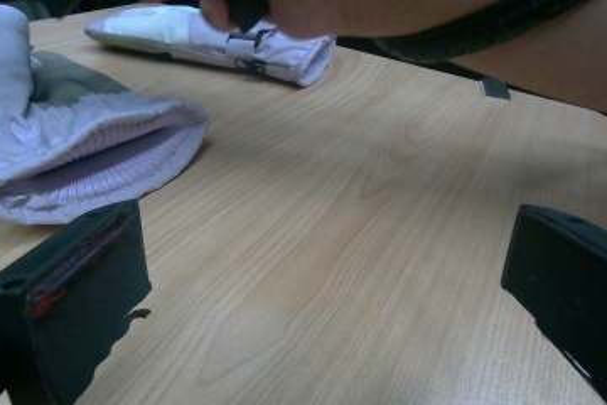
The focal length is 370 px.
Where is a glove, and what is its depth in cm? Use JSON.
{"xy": [152, 29], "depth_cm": 33.8}
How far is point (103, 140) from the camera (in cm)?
17.8
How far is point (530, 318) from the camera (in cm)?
14.6
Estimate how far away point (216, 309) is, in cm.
14.3
